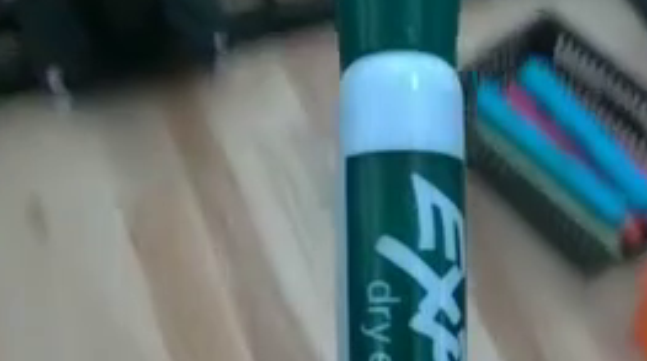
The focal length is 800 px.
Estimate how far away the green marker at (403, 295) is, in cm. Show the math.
Physical size ≈ 1.5 cm
Endpoints: (340, 297), (463, 295)
Size in pixels = √((463 − 340)² + (297 − 295)²) = 123 px
Depth = focal length × physical size / size in pixels = 800 × 1.5 / 123 = 9.8 cm
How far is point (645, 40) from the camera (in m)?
0.572
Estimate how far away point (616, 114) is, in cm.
50.1
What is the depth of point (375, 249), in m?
0.094
